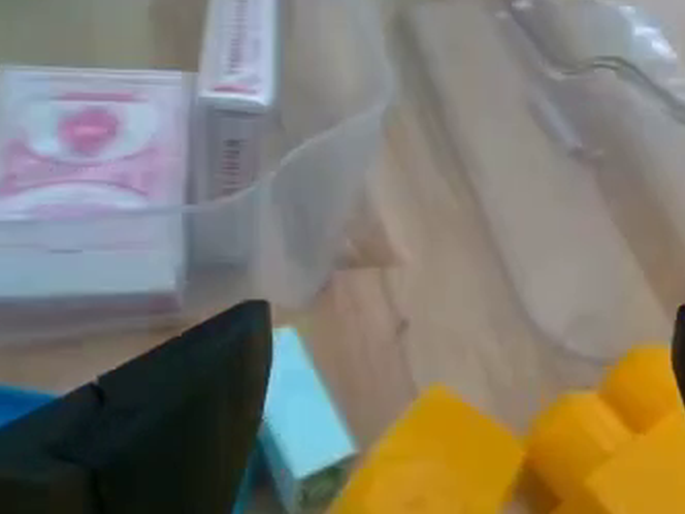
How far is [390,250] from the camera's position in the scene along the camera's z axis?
24.2 centimetres

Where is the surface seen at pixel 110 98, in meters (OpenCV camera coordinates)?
(-0.082, -0.057, 0.245)

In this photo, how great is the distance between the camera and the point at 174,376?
0.261 ft

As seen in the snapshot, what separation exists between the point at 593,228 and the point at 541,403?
0.084 m

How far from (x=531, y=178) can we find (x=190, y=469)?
0.729 feet

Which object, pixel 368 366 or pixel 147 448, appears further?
pixel 368 366

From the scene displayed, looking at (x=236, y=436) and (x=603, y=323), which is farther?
(x=603, y=323)

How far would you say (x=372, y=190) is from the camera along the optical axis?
10.23 inches

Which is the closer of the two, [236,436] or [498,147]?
[236,436]

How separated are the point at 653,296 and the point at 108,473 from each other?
0.724 ft

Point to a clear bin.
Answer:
[294,234]

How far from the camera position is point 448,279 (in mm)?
236

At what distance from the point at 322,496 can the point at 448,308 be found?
0.259ft

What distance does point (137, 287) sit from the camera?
19.9 centimetres

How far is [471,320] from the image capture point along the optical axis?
0.740ft

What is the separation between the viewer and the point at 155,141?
23.3cm

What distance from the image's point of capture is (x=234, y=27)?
19.5 cm

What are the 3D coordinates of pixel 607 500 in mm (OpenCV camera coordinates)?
(65, 60, 162)
